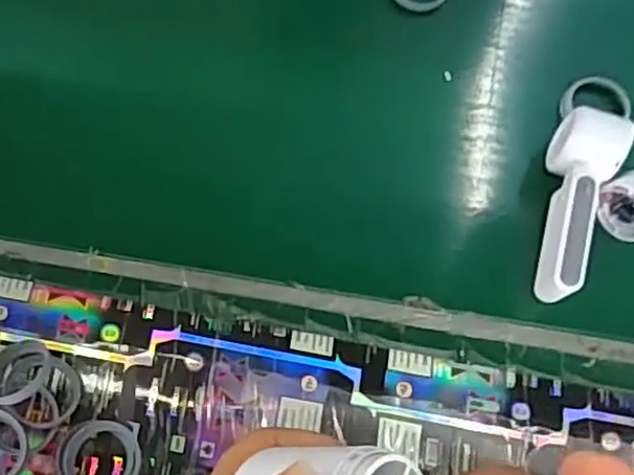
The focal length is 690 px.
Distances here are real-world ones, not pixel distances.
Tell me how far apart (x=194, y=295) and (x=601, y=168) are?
355mm

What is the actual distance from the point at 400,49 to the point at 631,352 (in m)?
0.361

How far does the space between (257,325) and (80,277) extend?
0.155 metres

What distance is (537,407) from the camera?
1.907 feet

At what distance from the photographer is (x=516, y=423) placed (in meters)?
0.573

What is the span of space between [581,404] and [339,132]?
1.179 feet

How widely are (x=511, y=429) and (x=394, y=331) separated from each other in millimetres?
118

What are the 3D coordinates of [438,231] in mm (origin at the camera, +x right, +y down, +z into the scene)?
(122, -1, 770)

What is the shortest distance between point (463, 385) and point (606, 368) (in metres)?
0.120

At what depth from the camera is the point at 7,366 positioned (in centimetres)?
51.3

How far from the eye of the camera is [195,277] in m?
0.582

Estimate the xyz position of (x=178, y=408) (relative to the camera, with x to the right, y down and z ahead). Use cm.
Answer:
(-11.0, 13.7, 52.9)

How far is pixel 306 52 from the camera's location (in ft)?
2.517

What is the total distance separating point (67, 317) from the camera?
0.538 meters

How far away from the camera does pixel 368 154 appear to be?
2.524 ft

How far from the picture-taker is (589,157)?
25.41 inches

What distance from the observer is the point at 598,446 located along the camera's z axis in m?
0.575

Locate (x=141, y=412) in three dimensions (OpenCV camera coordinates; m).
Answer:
(-0.140, 0.141, 0.525)
